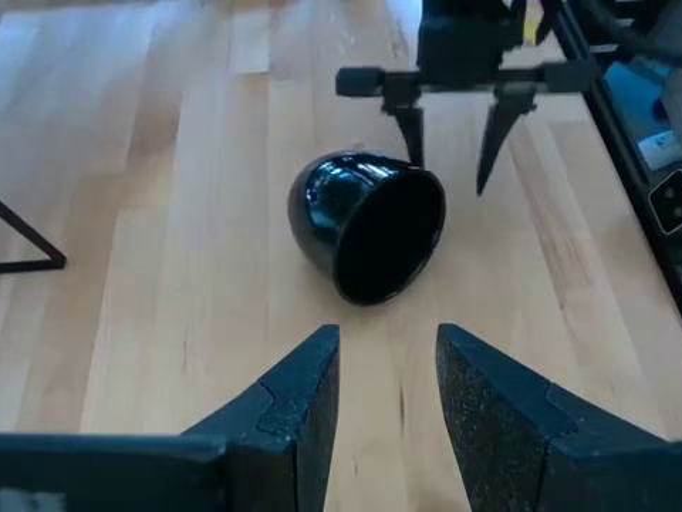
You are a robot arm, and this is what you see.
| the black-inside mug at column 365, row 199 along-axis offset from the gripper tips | 19.9 centimeters |
